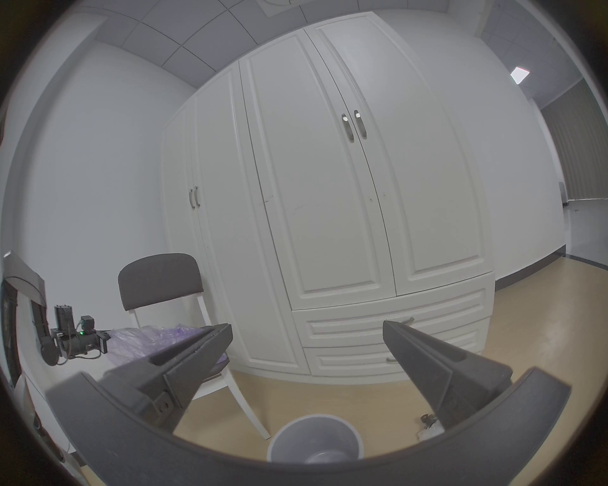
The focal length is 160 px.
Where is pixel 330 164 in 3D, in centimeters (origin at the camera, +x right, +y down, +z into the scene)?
(9.3, -26.9, 52.3)

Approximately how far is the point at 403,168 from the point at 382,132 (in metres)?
0.14

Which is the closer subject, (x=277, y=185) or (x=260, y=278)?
(x=277, y=185)

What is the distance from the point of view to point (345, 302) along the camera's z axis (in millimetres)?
563

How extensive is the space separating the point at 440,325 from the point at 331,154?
732 mm

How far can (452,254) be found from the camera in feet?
1.40

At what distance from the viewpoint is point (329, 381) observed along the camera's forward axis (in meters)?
0.64

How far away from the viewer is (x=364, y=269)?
0.53 meters

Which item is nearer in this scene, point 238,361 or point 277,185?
point 277,185

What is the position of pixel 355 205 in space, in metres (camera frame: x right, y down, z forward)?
(0.170, -0.125, 0.516)

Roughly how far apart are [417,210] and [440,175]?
0.485ft

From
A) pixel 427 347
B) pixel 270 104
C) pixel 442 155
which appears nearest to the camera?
pixel 427 347

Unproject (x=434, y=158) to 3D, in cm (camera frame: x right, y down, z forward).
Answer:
(43.0, -27.9, 41.1)

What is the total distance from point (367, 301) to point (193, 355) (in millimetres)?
579

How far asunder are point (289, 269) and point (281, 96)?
0.72 meters

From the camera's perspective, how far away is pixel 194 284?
0.65 metres

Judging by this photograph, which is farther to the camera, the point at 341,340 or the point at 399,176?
the point at 341,340

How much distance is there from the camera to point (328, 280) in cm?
57.4

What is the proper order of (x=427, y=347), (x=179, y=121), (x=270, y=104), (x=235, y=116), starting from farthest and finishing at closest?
(x=179, y=121), (x=235, y=116), (x=270, y=104), (x=427, y=347)

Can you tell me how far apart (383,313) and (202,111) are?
4.359 ft

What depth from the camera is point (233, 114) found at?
24.33 inches

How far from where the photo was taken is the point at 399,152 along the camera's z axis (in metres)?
0.45

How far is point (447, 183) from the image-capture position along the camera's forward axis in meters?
0.41
